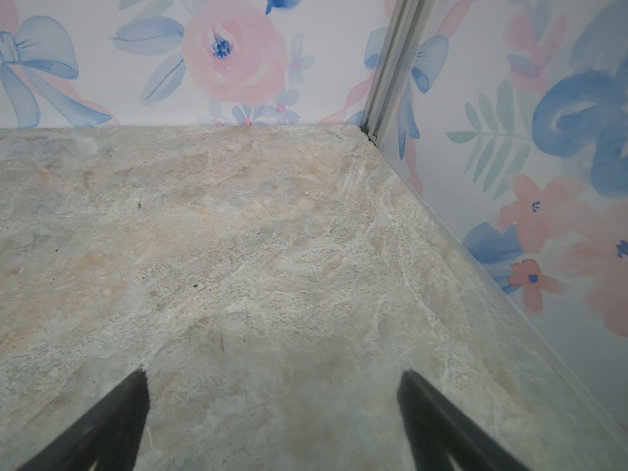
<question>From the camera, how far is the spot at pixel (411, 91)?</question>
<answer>The spot at pixel (411, 91) is at a depth of 420mm.</answer>
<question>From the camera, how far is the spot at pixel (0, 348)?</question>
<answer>The spot at pixel (0, 348) is at a depth of 143mm.</answer>
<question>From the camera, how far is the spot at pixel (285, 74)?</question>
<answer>The spot at pixel (285, 74) is at a depth of 397mm.</answer>
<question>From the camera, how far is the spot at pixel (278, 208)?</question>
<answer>The spot at pixel (278, 208) is at a depth of 279mm.</answer>
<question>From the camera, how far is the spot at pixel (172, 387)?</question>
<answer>The spot at pixel (172, 387) is at a depth of 154mm.</answer>
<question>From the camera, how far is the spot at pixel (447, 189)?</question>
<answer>The spot at pixel (447, 189) is at a depth of 383mm.</answer>
